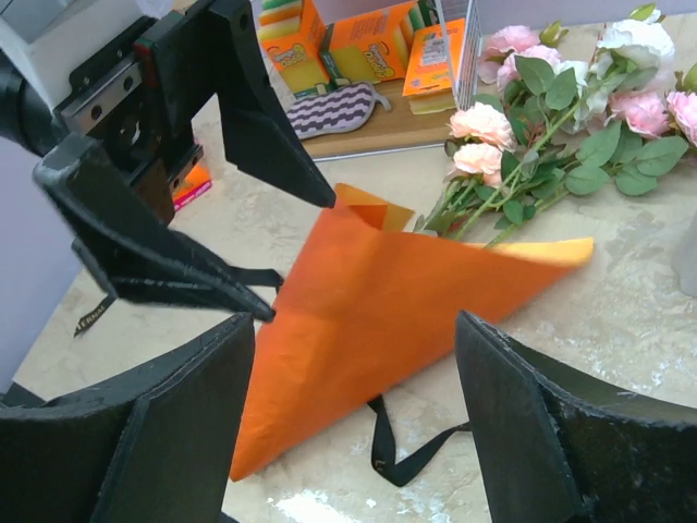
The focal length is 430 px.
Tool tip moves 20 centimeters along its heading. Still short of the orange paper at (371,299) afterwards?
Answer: no
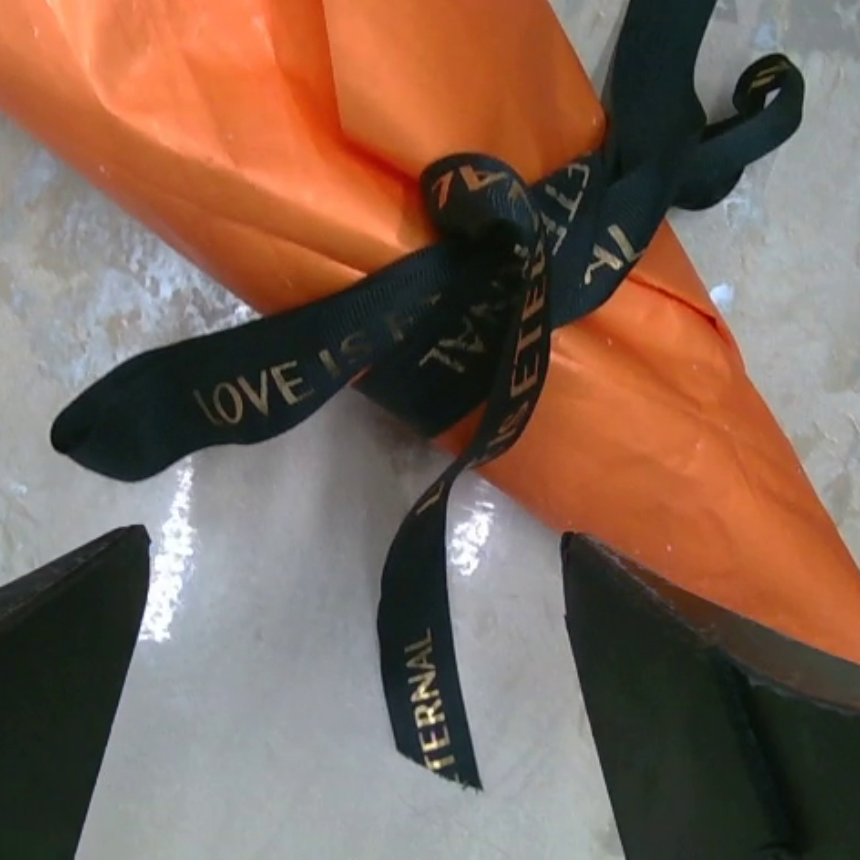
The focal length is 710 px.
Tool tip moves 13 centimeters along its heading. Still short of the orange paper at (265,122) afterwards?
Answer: no
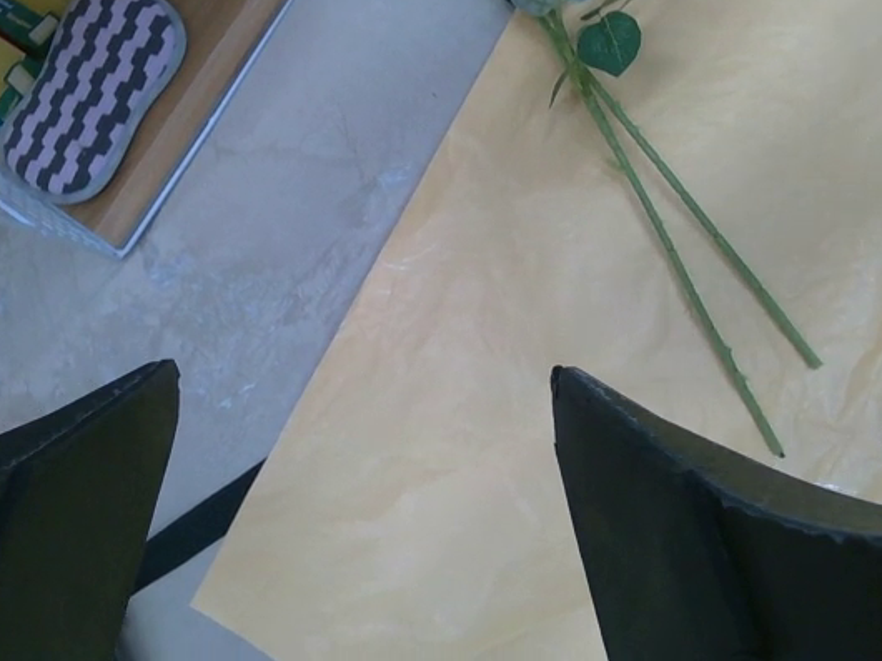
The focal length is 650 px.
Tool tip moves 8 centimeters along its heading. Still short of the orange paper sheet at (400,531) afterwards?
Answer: no
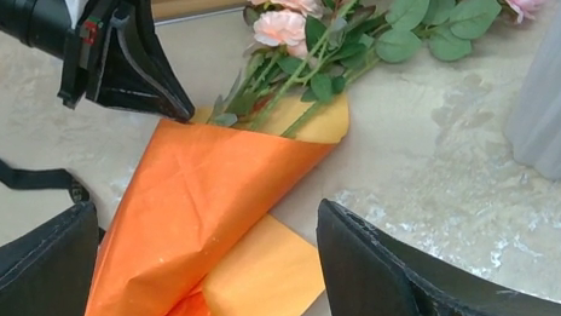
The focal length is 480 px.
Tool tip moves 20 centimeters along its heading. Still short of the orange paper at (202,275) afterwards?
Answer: no
